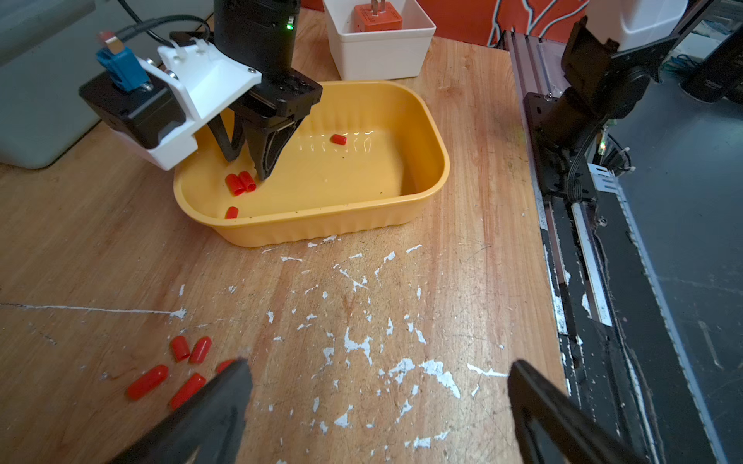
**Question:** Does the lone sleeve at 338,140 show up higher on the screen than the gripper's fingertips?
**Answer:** yes

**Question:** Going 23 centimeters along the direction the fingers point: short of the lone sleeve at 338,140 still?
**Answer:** yes

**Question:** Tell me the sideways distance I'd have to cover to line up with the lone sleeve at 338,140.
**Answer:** left: 47 millimeters

